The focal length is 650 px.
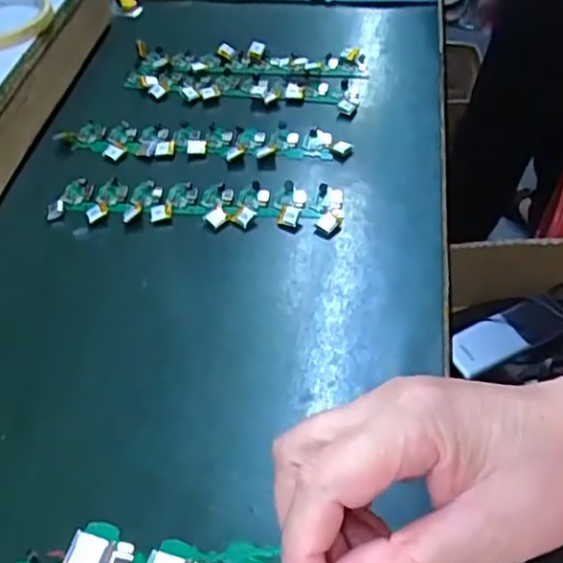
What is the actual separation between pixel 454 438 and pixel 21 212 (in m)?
0.408

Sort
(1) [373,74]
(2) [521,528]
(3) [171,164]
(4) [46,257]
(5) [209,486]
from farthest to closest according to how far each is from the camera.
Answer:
(1) [373,74]
(3) [171,164]
(4) [46,257]
(5) [209,486]
(2) [521,528]

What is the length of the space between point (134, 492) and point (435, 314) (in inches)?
8.43

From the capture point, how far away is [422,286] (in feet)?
1.450

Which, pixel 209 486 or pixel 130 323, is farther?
pixel 130 323

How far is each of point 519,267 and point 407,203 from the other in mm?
240

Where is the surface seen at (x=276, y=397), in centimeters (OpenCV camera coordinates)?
(-0.3, 7.0, 39.1)

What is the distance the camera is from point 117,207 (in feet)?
1.687

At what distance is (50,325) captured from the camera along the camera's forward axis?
17.27 inches

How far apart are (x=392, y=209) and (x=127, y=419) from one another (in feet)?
0.792

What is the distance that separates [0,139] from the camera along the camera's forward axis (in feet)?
1.702

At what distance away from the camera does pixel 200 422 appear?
385mm

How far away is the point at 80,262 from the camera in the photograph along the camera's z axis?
476 millimetres

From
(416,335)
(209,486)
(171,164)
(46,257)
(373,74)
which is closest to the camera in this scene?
(209,486)

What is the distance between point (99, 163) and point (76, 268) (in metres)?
0.121

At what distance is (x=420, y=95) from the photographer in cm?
57.9

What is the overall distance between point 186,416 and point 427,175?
0.258 meters

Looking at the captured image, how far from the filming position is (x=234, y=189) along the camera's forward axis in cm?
51.1

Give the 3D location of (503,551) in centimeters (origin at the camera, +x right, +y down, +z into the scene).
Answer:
(7.3, 8.9, 21.3)

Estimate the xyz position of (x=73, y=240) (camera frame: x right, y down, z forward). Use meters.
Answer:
(-0.157, -0.031, 0.495)

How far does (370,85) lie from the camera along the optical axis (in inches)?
23.66
